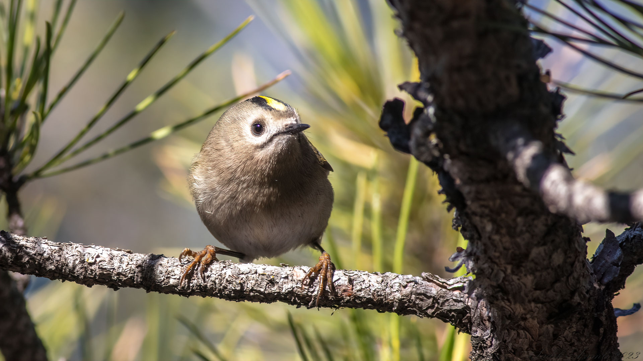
Determine whether the spot at (456,307) or the small bird is closer to the camera.
(A) the spot at (456,307) (B) the small bird
A
So which is further, the spot at (433,285) or the spot at (432,45)?
(A) the spot at (433,285) (B) the spot at (432,45)
A
What depth would a depth sensor at the camera report for the spot at (521,93)?
(A) 0.243 m (B) 0.114 m (C) 0.518 m (D) 0.054 m
B
Give an estimate of the distance between the spot at (521,93) and the small bird at (262,186).
(A) 0.048 m (B) 0.081 m (C) 0.137 m (D) 0.028 m
C
Tell me the distance between the spot at (456,307) and the spot at (432,45).
(A) 0.044 m (B) 0.088 m (C) 0.125 m (D) 0.063 m
D
